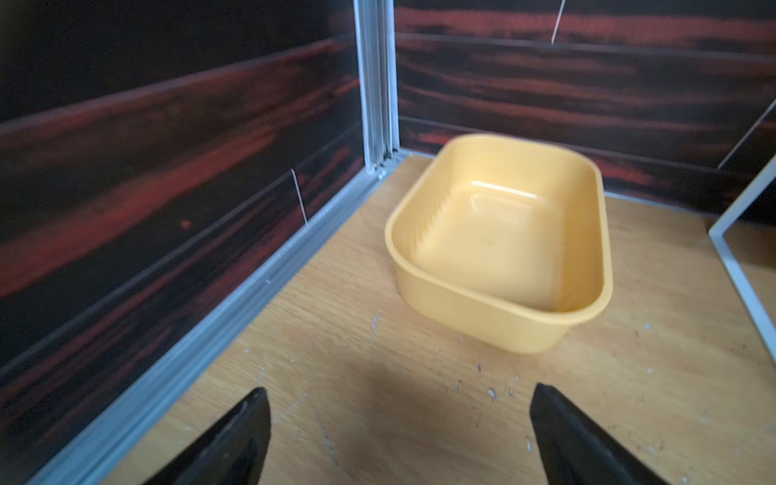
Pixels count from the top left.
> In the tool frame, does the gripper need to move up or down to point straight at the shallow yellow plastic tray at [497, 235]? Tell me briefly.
The gripper should go down.
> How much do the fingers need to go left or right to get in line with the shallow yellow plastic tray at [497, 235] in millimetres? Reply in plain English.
For the shallow yellow plastic tray at [497, 235]: 117 millimeters to the right.
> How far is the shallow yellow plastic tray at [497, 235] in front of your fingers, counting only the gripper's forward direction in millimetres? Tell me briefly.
Approx. 227 millimeters.
